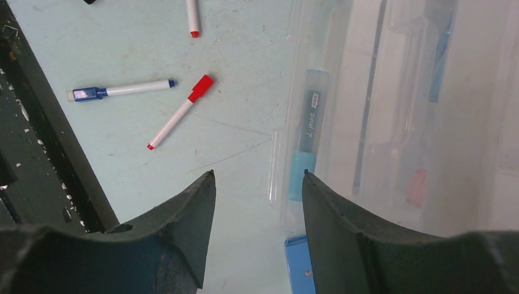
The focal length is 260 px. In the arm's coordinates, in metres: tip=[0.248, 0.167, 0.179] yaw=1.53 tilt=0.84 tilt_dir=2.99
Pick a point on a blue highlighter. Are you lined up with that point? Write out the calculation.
Blue highlighter: pixel (317, 76)
Going straight down, the gripper lands at: (241, 152)
Error right in the image ≈ 0.061 m
Error up in the image ≈ 0.073 m
Image right, in the arm's axes = (cos(yaw), sin(yaw)) = (cos(1.53), sin(1.53)) = (0.041, 0.999)
Image up, in the arm's axes = (-sin(yaw), cos(yaw)) = (-0.999, 0.041)
Move = error right * image right + error up * image up = 0.061 * (0.041, 0.999) + 0.073 * (-0.999, 0.041) = (-0.070, 0.064) m
Target = tip + move = (0.248, 0.167) + (-0.070, 0.064) = (0.178, 0.231) m
Length of the move = sqrt((-0.070)^2 + 0.064^2) = 0.095 m
Lined up (within 0.02 m)? 0.095 >= 0.02, so no
